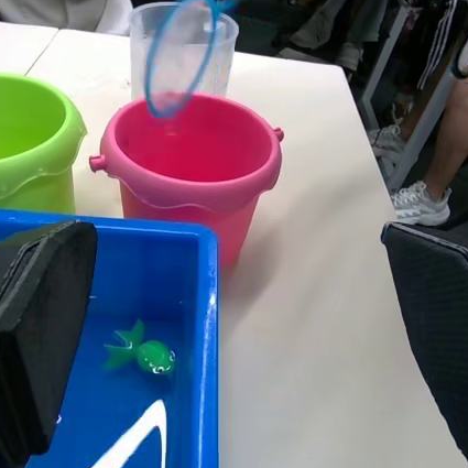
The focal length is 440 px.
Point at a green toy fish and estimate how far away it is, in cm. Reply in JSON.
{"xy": [152, 355], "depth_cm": 24.7}
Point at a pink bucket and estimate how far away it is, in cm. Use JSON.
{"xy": [200, 165], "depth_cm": 33.1}
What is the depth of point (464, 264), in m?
0.070
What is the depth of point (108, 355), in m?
0.255
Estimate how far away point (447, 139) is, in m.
1.233
